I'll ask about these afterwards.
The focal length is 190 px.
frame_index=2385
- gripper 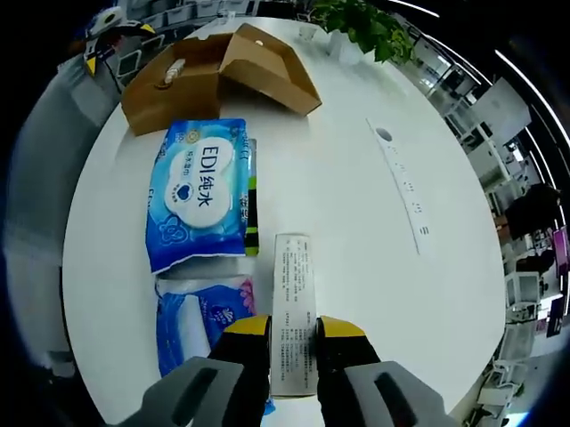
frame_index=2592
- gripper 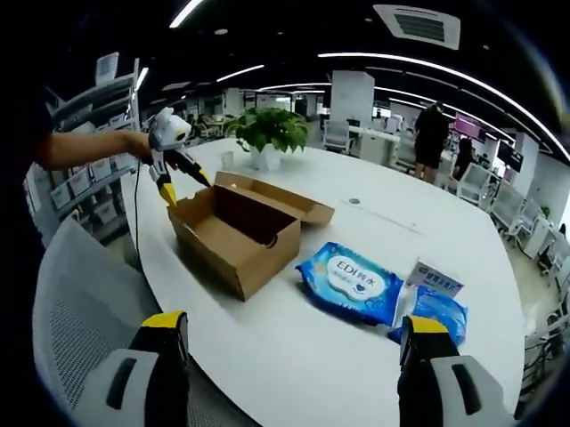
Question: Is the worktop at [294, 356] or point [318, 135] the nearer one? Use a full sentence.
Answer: Measured from the camera, the closer of the worktop at [294, 356] and point [318, 135] is the worktop at [294, 356].

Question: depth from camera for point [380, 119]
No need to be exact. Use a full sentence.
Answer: The depth of point [380, 119] is 4455mm.

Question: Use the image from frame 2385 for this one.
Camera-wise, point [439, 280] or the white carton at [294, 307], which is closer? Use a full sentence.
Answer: Weighing point [439, 280] against the white carton at [294, 307] for camera distance, the nearer is the white carton at [294, 307].

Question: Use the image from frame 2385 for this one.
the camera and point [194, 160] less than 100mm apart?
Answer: no

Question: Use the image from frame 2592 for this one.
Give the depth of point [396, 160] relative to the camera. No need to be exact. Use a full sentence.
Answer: Point [396, 160] appears at a camera distance of 2725mm.

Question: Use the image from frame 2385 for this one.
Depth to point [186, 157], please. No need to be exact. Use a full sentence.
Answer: Along the camera's viewing axis, point [186, 157] is 175mm out.

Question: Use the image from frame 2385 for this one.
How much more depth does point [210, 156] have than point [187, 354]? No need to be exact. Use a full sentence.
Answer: Taking point [187, 354] as the reference, point [210, 156] is farther away by 85mm.

